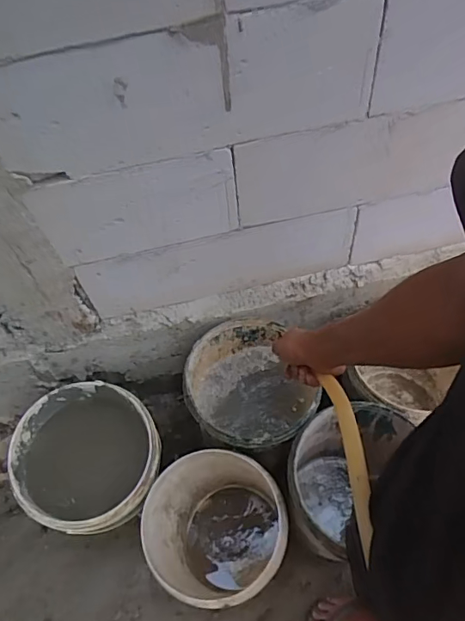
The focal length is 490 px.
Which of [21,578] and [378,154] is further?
[21,578]

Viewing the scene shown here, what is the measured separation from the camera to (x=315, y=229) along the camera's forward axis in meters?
1.010

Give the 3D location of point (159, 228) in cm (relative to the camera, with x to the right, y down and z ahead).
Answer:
(-13.7, -15.5, 92.4)

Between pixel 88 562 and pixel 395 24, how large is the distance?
1321mm

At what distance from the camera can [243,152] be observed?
82.7cm

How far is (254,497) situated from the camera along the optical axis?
128.9 cm

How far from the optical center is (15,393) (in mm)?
1245

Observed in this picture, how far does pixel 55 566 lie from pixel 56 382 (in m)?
0.465

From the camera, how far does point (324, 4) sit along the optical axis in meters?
0.662

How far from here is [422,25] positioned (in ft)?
2.339

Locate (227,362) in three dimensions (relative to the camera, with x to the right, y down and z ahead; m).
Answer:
(-0.013, 0.138, 1.288)

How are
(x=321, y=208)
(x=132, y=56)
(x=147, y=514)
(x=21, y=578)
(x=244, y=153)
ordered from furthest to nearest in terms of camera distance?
(x=21, y=578) → (x=147, y=514) → (x=321, y=208) → (x=244, y=153) → (x=132, y=56)

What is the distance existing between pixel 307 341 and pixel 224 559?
84.4 cm

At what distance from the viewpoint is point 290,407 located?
3.933 feet

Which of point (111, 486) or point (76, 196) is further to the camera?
point (111, 486)

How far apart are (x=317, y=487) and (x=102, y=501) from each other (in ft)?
1.889

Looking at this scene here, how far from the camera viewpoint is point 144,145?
30.78 inches

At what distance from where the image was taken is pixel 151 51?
0.652 m

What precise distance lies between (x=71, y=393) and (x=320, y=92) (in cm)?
79.8

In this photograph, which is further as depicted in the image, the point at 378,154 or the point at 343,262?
the point at 343,262

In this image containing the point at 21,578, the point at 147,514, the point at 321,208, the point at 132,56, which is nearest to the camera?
the point at 132,56

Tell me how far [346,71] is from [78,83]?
0.393m

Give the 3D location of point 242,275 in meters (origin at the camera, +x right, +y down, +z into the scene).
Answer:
(0.024, -0.078, 1.092)
